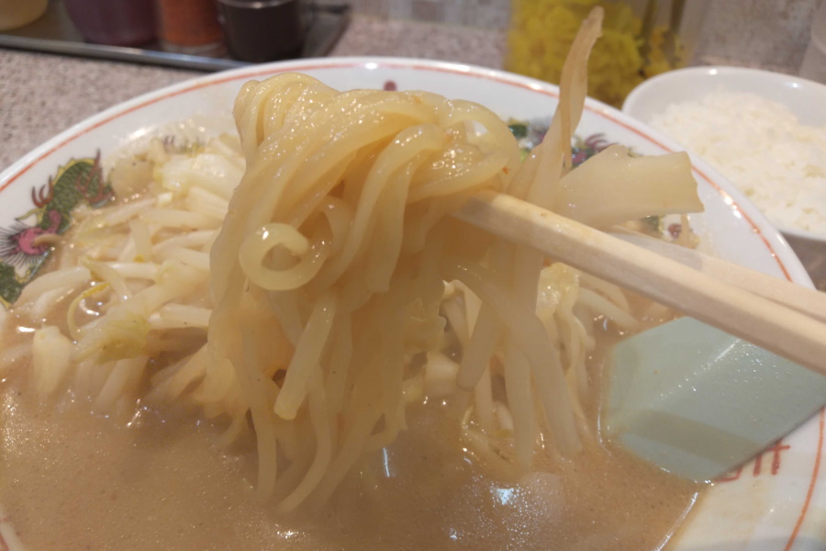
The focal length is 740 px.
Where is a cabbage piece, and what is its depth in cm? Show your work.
Position in the image: (628, 187)
Edge pixels: (558, 195), (696, 182)
Span in the image = sqrt((696 - 558)^2 + (195 - 182)^2) = 139 px
True span ≈ 3.7 cm
Distance from the camera = focal length * true span / span in the image = 740 * 3.7 / 139 = 19.7 cm
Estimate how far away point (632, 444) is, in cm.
27.2
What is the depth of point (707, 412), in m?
0.260
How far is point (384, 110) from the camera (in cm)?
19.0
